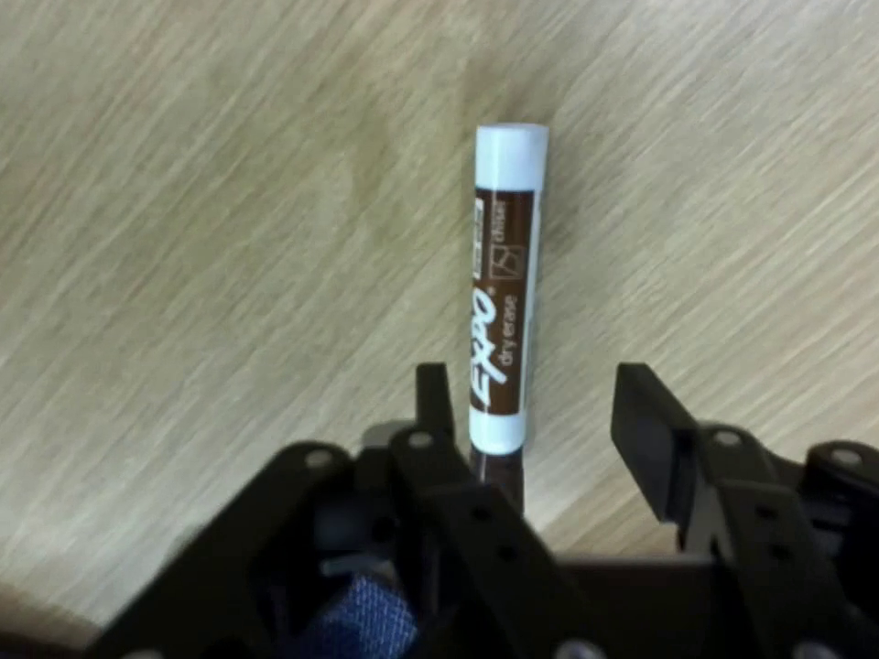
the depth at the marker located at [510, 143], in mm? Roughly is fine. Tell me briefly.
Estimated at 170 mm.
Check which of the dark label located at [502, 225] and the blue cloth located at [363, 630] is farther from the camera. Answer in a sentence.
It would be the blue cloth.
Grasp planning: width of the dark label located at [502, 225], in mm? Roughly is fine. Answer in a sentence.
It measures about 15 mm.
